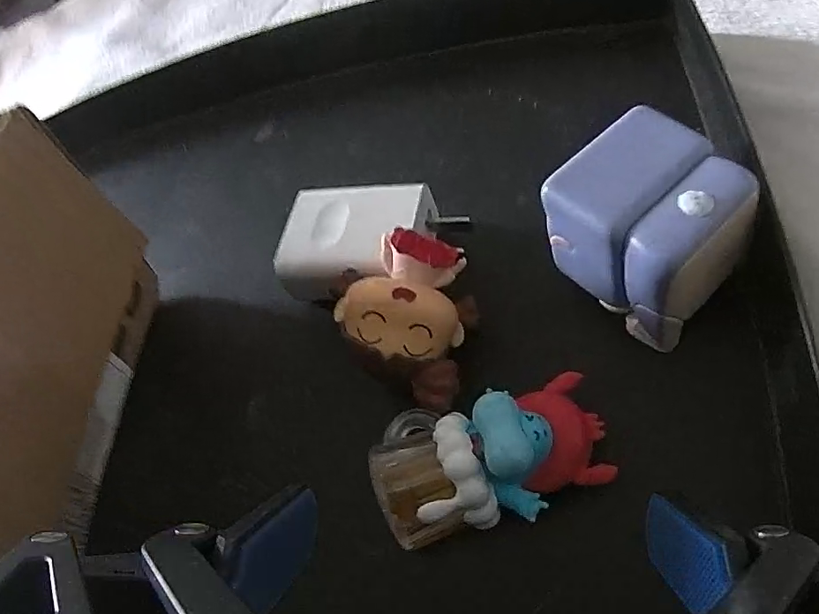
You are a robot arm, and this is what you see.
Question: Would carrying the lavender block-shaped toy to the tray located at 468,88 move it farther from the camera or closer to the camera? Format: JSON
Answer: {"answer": "farther"}

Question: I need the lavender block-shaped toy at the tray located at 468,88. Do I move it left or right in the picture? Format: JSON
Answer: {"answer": "left"}

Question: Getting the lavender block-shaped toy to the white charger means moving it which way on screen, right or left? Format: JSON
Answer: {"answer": "left"}

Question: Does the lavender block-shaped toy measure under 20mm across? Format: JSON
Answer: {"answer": false}

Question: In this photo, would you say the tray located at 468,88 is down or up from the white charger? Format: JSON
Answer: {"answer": "up"}

